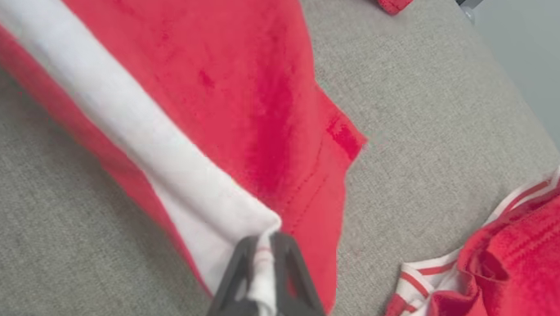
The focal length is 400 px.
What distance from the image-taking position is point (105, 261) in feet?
0.471

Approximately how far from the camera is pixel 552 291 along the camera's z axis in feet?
0.656

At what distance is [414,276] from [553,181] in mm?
115

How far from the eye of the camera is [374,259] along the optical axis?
19.1 centimetres

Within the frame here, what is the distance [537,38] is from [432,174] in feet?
1.638

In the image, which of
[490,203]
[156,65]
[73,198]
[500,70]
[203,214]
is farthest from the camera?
[500,70]

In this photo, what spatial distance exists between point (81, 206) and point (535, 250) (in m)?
0.216

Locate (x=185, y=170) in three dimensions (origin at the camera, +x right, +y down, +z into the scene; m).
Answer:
(-0.029, 0.004, 0.121)

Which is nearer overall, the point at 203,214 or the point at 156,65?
the point at 203,214

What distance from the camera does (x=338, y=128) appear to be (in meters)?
0.206

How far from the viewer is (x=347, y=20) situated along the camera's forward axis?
0.265 m

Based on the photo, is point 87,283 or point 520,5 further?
point 520,5

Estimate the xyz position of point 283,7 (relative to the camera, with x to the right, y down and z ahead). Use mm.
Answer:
(1, -75, 216)

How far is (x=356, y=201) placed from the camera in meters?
0.201

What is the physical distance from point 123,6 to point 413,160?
16.8cm

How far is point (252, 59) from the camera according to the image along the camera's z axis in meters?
0.199

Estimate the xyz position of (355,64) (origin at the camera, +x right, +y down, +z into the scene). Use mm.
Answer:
(43, -54, 249)

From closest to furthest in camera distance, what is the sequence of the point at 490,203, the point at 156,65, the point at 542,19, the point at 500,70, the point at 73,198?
the point at 73,198, the point at 156,65, the point at 490,203, the point at 500,70, the point at 542,19

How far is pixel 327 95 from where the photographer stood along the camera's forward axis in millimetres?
226

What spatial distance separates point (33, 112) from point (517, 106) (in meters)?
0.347

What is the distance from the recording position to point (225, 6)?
0.207 m

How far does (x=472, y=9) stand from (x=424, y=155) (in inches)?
20.68

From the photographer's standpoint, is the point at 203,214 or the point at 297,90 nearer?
the point at 203,214
